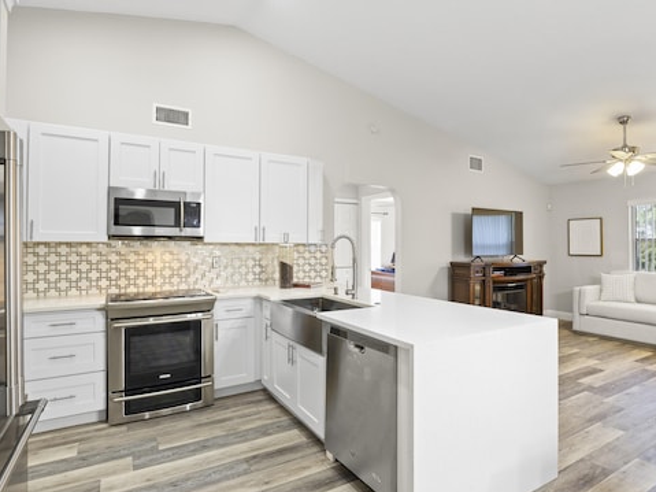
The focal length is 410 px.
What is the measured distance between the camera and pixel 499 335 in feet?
6.49

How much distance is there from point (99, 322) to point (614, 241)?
7.35 meters

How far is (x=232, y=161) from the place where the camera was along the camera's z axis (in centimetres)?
389

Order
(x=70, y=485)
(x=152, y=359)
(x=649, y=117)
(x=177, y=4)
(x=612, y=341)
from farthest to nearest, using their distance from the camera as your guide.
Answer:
(x=612, y=341)
(x=649, y=117)
(x=177, y=4)
(x=152, y=359)
(x=70, y=485)

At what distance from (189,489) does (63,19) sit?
12.7 feet

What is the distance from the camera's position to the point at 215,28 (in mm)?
4224

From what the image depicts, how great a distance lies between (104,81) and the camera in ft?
12.2

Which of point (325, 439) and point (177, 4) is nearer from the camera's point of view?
point (325, 439)

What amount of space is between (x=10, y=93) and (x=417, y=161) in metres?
4.48

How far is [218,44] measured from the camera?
13.9ft

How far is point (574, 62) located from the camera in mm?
3834

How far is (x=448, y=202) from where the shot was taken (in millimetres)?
5994

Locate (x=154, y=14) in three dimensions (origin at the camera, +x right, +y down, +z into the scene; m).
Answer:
(-1.63, -2.17, 3.88)

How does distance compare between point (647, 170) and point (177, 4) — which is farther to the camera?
point (647, 170)

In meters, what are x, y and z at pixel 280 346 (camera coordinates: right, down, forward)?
(-0.38, 0.80, 3.26)

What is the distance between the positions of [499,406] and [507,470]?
0.35m

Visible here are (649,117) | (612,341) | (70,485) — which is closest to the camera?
(70,485)

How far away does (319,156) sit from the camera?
15.8ft

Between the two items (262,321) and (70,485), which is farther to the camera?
(262,321)

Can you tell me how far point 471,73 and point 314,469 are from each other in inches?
162

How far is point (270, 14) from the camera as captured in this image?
4.00 metres

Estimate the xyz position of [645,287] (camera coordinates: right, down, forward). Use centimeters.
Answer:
(468, 61, 585)

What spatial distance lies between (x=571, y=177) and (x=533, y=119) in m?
2.38
